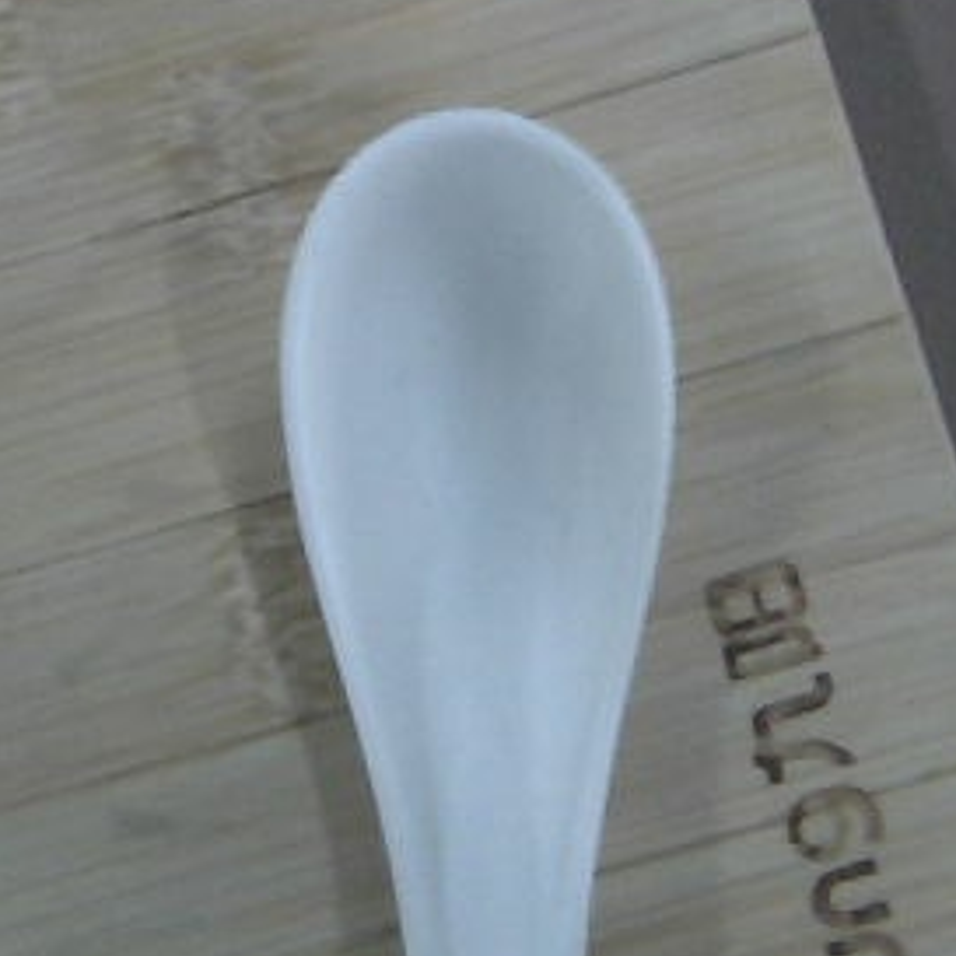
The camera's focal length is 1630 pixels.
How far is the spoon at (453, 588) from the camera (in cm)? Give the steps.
Actual span ≈ 3.1 cm
Opposite edges: (316, 588), (649, 588)
Span in the image = 649 − 316 = 333 px
Distance from the camera = focal length × actual span / span in the image = 1630 × 3.1 / 333 = 15.2 cm
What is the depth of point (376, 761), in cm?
15.0
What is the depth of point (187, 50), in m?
0.169
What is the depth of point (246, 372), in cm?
16.6
